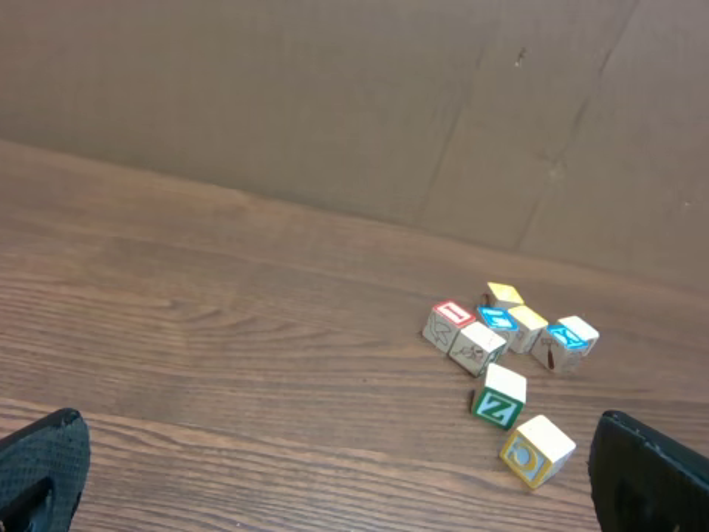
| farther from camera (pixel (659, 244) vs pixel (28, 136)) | pixel (659, 244) |
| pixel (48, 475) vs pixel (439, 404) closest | pixel (48, 475) |
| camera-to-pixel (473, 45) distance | 54.3 cm |
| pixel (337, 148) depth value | 59.2 cm |
